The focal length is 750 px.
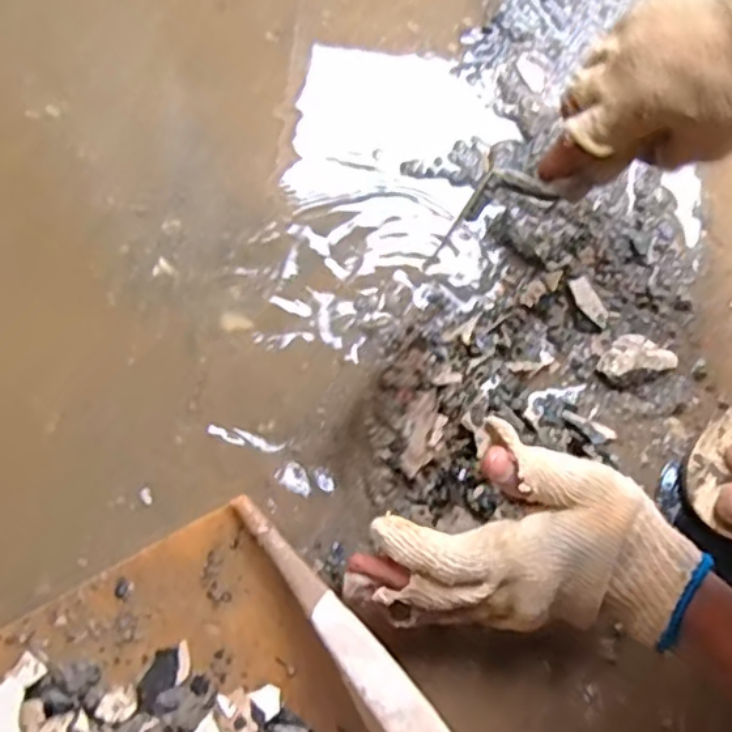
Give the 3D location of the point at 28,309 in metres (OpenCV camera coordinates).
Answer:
(-0.218, -0.037, 0.484)

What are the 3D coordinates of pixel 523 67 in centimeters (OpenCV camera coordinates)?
(11.2, -21.2, 53.2)

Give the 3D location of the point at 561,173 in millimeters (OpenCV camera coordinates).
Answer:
(105, -103, 401)

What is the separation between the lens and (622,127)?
1.228 feet

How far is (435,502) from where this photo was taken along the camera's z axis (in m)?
0.440

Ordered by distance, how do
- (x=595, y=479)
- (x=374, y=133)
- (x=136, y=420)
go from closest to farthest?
(x=595, y=479) < (x=136, y=420) < (x=374, y=133)

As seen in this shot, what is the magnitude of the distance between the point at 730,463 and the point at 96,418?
0.388m

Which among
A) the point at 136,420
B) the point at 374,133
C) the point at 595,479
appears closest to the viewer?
the point at 595,479

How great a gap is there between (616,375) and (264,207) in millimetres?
253

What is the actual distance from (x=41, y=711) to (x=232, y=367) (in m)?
0.218

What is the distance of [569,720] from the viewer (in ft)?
1.403

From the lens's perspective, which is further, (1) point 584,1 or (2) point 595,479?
(1) point 584,1

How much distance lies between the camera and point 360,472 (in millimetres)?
454

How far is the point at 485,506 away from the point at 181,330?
0.721 ft

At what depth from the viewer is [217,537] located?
41.4cm

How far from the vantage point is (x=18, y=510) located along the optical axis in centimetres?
45.4

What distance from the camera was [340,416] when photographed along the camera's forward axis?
465 mm

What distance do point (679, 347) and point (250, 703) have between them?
0.340m

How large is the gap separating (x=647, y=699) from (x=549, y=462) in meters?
0.168

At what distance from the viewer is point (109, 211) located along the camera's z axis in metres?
0.500

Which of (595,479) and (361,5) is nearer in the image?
(595,479)

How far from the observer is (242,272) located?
491mm

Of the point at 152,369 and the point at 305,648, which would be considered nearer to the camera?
the point at 305,648
